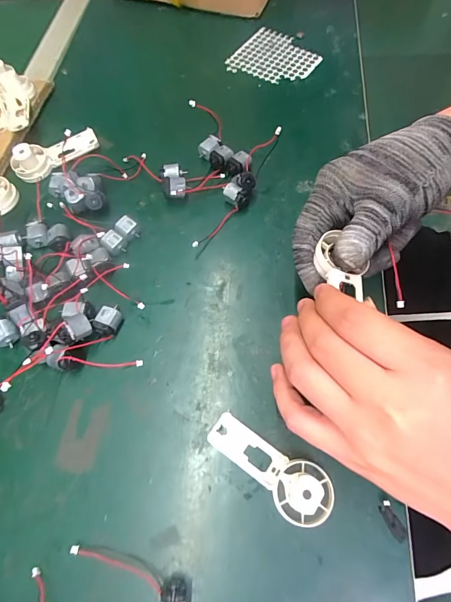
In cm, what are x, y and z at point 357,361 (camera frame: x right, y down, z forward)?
(7.1, 3.3, 18.2)

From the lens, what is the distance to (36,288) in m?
0.297

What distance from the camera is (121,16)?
492mm

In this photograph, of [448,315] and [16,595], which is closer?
[16,595]

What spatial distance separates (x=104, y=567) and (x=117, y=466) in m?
0.060

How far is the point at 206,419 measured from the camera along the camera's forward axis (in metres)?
0.265

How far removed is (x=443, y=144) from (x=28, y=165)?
38.6 centimetres

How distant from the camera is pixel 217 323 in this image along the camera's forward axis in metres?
0.298

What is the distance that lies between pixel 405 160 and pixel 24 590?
386mm

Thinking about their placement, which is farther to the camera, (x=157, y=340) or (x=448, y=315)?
(x=448, y=315)

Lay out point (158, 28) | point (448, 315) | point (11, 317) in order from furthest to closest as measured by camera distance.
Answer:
point (158, 28) → point (448, 315) → point (11, 317)

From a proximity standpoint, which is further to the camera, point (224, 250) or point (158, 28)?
point (158, 28)

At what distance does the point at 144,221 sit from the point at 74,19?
38.6cm

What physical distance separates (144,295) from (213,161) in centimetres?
16.2

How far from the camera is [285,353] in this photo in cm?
21.6

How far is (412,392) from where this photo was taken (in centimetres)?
16.3

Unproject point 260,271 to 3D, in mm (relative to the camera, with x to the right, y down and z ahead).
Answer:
(32, -27, 318)

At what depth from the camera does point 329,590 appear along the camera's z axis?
0.219 m

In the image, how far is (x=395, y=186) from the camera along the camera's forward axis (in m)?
0.231

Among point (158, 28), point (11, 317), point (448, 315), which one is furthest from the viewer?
point (158, 28)

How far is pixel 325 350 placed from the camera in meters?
0.194

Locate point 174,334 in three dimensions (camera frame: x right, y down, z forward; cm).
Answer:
(-4.4, 2.9, 29.6)

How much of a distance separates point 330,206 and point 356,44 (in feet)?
1.167
